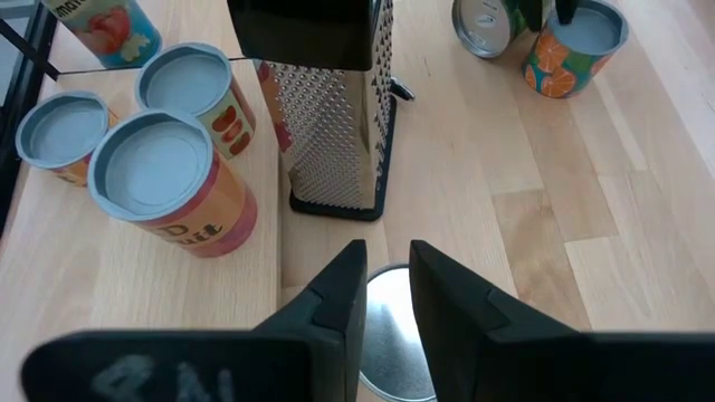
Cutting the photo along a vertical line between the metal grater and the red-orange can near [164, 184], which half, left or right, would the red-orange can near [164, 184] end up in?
Left
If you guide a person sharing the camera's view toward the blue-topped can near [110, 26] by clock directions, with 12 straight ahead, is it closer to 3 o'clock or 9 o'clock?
9 o'clock
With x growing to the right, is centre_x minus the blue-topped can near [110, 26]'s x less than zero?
No
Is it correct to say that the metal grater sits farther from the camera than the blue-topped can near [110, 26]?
No
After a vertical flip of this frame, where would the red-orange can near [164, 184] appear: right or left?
Left
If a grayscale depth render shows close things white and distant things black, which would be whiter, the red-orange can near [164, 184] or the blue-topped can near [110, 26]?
The red-orange can
